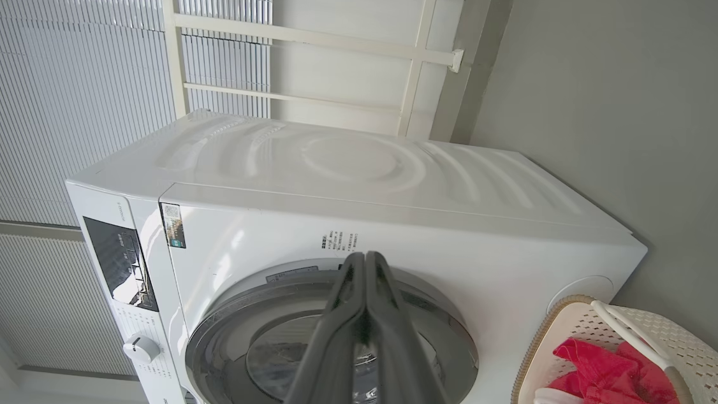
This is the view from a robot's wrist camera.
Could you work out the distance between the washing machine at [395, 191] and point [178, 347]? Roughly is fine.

About 43 cm

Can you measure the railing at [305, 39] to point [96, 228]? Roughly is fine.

About 80 cm

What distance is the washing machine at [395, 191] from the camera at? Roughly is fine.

About 47 cm

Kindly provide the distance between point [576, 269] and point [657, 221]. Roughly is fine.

About 14 cm

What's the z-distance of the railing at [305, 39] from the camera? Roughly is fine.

About 96 cm

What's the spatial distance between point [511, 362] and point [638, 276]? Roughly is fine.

About 24 cm

